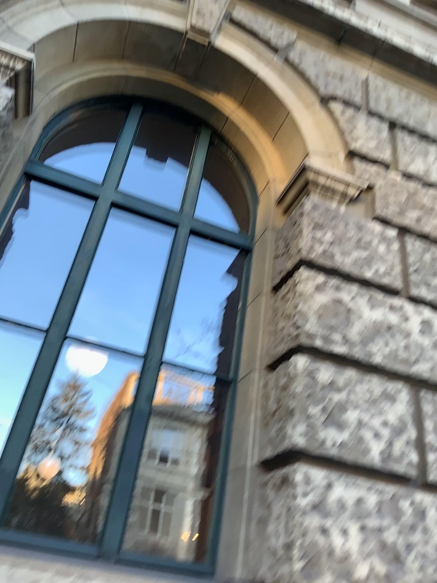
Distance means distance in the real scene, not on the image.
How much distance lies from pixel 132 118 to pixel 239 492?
261cm

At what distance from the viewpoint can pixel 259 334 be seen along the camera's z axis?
2.76m

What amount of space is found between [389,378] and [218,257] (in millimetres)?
1447

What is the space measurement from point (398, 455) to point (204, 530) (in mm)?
1017

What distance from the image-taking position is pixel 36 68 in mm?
2949

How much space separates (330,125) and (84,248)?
6.10ft

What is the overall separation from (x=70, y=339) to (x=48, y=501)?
2.58 feet

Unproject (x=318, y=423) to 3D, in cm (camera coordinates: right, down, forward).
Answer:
(45, 62, 217)

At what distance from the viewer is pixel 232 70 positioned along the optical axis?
11.5ft

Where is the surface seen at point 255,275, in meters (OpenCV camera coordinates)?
(0.24, -0.06, 3.12)

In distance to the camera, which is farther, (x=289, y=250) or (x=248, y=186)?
(x=248, y=186)

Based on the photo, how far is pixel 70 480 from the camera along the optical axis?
231 centimetres

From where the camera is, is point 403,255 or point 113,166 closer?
point 403,255

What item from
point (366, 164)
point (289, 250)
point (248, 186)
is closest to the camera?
point (289, 250)

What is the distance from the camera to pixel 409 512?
2.10 m

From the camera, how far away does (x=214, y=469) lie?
260cm

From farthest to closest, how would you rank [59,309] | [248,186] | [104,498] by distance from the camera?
[248,186], [59,309], [104,498]

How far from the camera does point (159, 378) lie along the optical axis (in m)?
2.69

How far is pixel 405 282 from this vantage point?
8.94 feet

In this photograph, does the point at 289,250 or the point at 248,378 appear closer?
the point at 248,378

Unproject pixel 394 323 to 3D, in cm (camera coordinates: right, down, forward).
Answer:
(93, 20, 257)

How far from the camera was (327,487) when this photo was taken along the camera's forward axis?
2066 mm

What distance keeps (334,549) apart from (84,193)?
242 cm
